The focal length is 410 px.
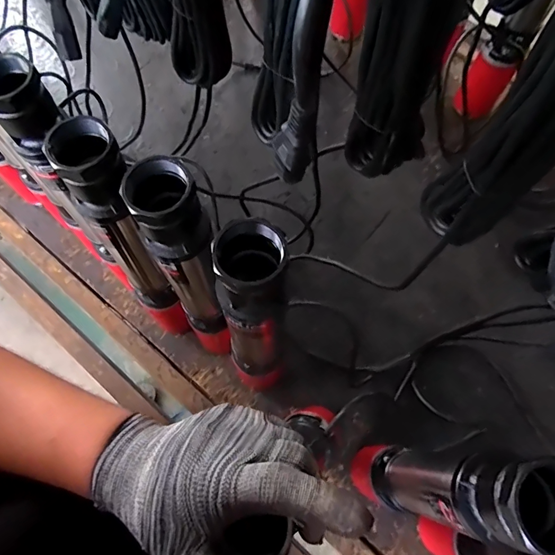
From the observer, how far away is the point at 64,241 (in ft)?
2.63

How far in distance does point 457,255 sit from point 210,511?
2.178 ft

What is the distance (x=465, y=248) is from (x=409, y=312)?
14.8cm

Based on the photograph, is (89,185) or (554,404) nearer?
(89,185)

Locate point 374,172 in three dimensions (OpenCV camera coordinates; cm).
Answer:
(10.2, -11.1, 45.2)

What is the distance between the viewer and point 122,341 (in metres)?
0.71

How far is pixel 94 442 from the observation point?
0.27 meters

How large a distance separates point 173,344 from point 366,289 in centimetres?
35.9

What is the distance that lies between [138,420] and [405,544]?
51.9 centimetres

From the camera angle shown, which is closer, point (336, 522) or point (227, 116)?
point (336, 522)

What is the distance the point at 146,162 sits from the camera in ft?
1.06

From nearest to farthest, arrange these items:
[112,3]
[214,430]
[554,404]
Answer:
1. [214,430]
2. [112,3]
3. [554,404]

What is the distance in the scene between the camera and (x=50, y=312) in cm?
72.6

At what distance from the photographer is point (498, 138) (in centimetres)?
29.2

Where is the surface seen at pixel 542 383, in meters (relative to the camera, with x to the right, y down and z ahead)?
(0.434, 0.176, 0.696)

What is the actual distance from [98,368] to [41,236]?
0.34 metres

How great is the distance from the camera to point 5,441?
26.4cm

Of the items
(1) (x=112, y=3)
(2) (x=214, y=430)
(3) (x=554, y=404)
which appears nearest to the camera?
(2) (x=214, y=430)

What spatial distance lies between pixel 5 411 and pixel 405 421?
57.2 centimetres

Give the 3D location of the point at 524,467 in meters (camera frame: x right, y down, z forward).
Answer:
(0.142, 0.111, 0.242)

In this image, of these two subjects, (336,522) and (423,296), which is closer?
(336,522)

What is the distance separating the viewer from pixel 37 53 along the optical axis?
94.3 centimetres

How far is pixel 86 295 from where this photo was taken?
0.74 metres
